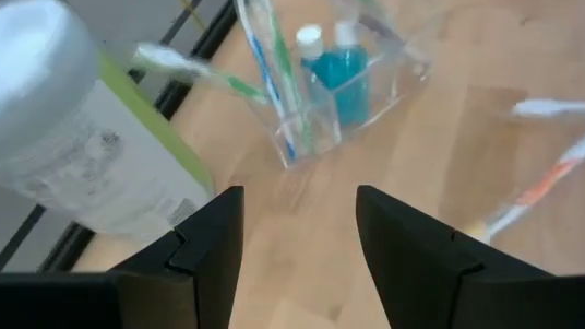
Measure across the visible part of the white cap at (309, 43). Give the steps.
True size ≈ 2.8 cm
Edges: (307, 26), (312, 58)
Apparent size = √((312 − 307)² + (58 − 26)²) = 32 px
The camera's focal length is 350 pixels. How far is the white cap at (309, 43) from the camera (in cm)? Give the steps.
Distance = focal length × true size ÷ apparent size = 350 × 2.8 ÷ 32 = 30.6 cm
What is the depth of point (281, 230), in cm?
31.4
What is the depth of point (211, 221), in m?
0.079
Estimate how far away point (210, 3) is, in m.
2.032
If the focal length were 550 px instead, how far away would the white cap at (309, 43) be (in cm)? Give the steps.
Distance = focal length × true size ÷ apparent size = 550 × 2.8 ÷ 32 = 48.1 cm
